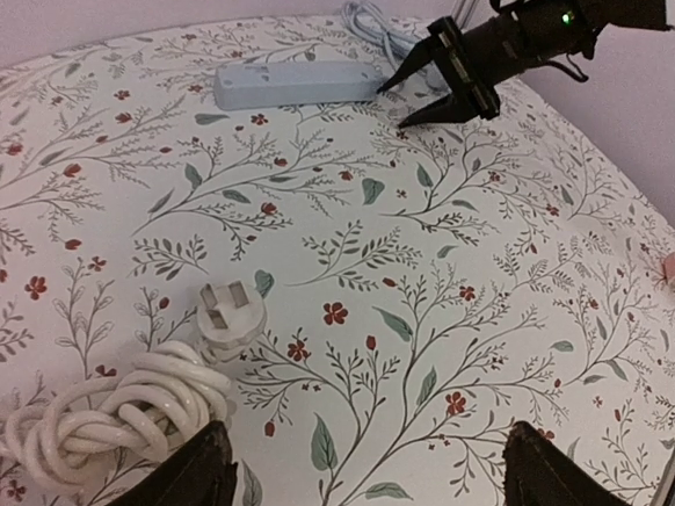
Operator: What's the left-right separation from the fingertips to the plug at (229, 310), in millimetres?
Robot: left by 67 millimetres
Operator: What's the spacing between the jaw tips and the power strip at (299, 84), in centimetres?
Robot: approx. 33.9 centimetres
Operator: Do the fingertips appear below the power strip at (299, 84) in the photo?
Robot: yes
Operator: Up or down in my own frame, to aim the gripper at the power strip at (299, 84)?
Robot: up
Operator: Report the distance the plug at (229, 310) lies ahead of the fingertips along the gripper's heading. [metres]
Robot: approx. 0.087 metres
